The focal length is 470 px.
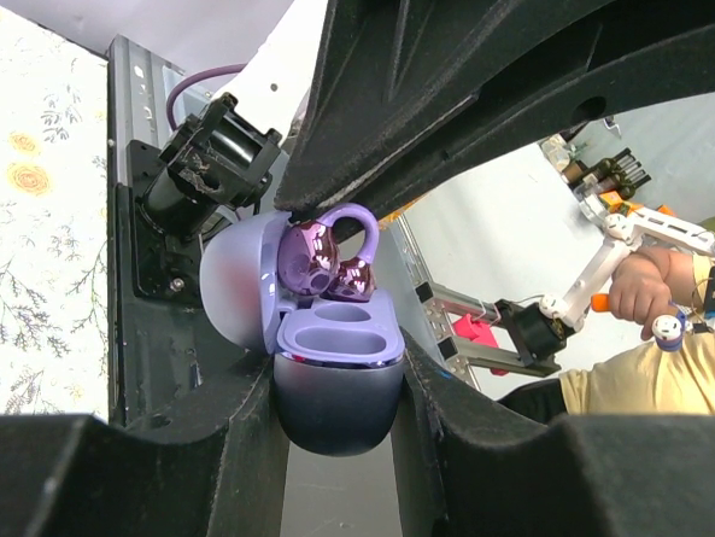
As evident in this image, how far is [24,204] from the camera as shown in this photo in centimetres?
37.3

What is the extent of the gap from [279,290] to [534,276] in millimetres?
2242

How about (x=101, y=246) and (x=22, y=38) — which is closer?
(x=101, y=246)

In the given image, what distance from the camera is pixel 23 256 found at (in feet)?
1.141

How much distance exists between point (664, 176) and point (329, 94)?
2.537 m

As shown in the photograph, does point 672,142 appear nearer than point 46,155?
No

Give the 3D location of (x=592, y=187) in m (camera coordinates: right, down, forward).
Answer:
(1.090, -0.374, 2.213)

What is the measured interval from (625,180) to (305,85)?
2.186 metres

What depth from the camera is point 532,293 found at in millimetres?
2177

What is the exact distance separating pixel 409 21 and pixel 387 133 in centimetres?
2.9

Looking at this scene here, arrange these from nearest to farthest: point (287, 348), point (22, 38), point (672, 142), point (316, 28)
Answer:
point (287, 348), point (316, 28), point (22, 38), point (672, 142)

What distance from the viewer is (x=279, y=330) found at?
0.349 feet

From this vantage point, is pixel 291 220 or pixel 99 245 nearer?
pixel 291 220

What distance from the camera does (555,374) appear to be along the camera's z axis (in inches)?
42.56

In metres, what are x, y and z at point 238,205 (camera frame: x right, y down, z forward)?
(-0.104, -0.055, 0.410)

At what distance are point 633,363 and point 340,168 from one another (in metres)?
1.056

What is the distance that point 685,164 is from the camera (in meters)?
2.153

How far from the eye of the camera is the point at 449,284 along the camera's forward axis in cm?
246.1

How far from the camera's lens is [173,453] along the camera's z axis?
0.146ft

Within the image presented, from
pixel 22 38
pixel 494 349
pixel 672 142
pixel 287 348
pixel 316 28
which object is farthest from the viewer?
pixel 672 142

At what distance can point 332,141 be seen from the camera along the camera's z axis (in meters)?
0.114

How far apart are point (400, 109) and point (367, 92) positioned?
1.3 cm

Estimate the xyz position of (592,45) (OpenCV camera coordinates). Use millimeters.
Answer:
(59, -56, 120)
